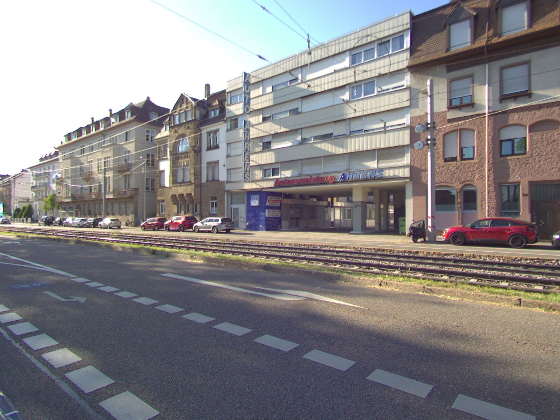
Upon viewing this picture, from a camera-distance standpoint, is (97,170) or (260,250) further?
(97,170)

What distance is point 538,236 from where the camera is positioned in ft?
58.2

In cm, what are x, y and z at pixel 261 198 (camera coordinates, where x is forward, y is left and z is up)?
(3478, 187, 108)

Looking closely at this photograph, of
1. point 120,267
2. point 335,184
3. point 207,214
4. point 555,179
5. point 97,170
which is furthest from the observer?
point 97,170

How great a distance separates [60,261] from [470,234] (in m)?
19.0

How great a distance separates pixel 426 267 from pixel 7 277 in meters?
11.1

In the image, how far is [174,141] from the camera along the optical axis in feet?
140

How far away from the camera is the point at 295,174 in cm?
3227

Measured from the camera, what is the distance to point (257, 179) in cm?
3509

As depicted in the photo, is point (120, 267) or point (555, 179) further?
point (555, 179)

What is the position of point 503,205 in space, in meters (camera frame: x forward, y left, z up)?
(22.48, -13.83, 0.27)

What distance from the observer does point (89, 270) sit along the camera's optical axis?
876cm

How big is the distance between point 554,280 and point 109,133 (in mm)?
60427

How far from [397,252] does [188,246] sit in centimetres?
1039

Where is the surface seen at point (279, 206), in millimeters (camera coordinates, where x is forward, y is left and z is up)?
(36189, 104, 348)

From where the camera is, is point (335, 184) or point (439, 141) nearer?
point (439, 141)

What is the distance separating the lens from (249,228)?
117 feet

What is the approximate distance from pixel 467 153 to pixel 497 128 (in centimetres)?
625

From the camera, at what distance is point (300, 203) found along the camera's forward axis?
127 ft

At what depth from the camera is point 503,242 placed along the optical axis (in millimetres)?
18351

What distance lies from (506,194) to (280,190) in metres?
17.8

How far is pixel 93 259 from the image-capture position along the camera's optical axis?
10.8 m

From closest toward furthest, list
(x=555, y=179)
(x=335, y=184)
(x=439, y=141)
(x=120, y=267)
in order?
(x=120, y=267), (x=555, y=179), (x=439, y=141), (x=335, y=184)
